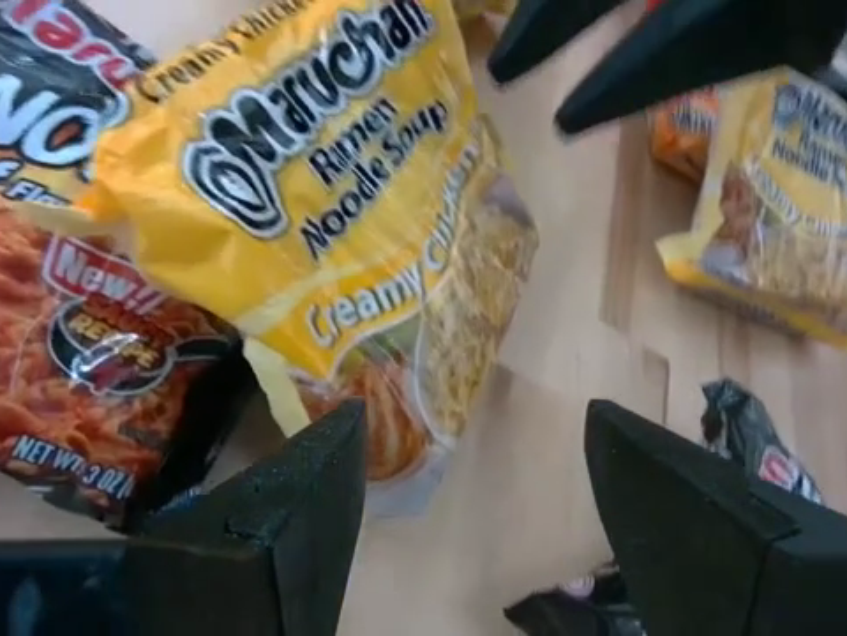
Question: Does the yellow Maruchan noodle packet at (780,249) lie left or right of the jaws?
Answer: Right.

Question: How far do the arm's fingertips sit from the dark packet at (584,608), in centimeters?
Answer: About 8.4 cm.

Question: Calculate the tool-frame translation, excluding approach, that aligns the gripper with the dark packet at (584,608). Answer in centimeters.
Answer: Right 3.4 cm; down 7.3 cm.

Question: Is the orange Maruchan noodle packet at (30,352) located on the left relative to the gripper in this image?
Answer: Yep.

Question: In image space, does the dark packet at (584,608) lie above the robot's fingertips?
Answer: Nope.

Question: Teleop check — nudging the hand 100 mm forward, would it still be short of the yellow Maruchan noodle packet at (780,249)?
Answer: Yep.

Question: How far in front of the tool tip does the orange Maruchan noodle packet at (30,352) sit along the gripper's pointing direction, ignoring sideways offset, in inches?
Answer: About 0.3 in.

